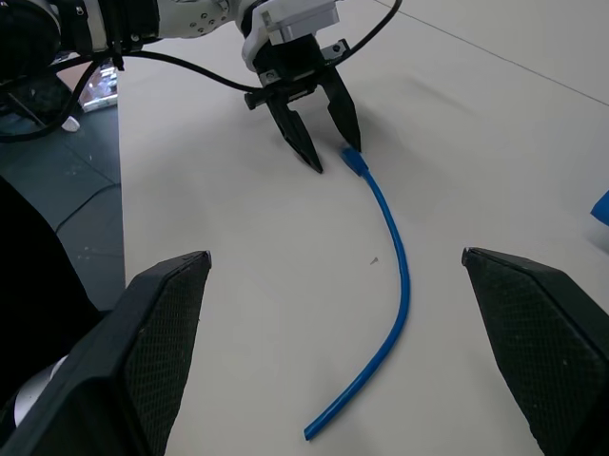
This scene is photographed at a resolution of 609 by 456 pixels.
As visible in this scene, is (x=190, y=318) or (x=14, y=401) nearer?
(x=190, y=318)

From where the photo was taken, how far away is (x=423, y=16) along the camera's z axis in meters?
0.440

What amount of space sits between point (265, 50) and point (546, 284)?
0.871 ft

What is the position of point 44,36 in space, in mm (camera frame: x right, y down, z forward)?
(-176, -132, 255)

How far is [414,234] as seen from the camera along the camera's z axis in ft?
0.818

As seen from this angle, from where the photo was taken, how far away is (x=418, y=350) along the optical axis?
0.645ft

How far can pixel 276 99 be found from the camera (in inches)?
12.01

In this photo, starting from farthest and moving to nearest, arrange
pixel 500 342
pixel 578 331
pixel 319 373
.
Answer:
pixel 319 373 > pixel 500 342 > pixel 578 331

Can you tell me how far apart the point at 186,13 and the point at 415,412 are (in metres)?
0.324

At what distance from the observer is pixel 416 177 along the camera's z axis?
284 mm

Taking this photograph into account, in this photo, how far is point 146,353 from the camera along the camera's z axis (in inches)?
2.46

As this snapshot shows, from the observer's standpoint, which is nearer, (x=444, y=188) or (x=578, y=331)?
(x=578, y=331)

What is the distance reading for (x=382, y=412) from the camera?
181mm

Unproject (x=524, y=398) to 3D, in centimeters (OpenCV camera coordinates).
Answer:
(4.5, 3.4, 7.5)

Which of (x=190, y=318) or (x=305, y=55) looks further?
(x=305, y=55)

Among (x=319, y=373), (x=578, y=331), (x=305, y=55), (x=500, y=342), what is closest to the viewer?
(x=578, y=331)

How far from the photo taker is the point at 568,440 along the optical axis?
0.063 m

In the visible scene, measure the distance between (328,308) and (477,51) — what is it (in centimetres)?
31.2

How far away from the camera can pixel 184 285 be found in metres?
0.083

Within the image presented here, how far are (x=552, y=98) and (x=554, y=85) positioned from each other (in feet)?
0.061

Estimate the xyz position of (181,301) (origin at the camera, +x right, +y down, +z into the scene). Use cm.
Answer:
(-2.5, 1.6, 8.0)

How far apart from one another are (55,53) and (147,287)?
278 millimetres
